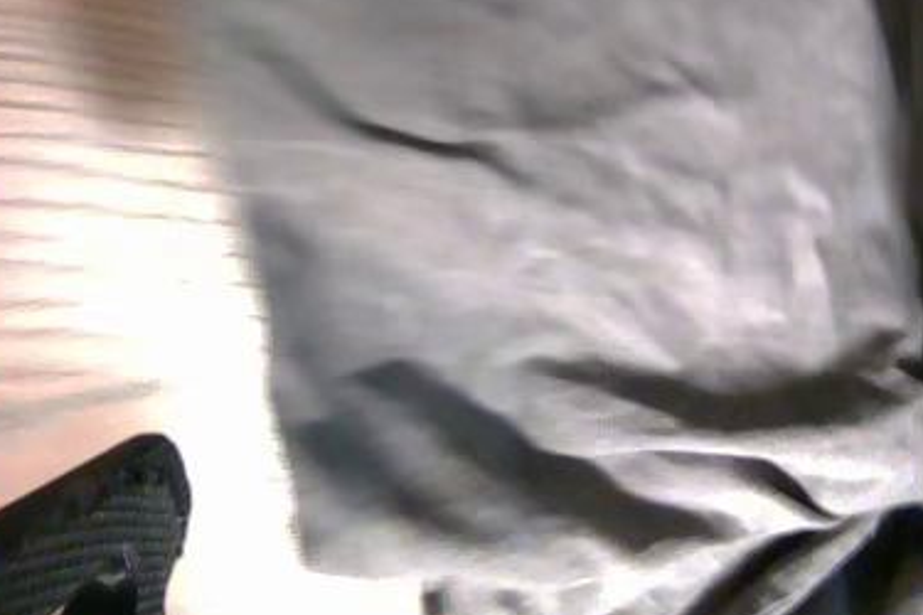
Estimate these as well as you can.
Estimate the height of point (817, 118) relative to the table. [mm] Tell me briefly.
Relative to the table, the height of point (817, 118) is 0 mm.
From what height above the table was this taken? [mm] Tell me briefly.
The lens's height over the table is 173 mm.
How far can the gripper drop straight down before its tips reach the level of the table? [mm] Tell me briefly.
The fingertips are 100 mm off the table.
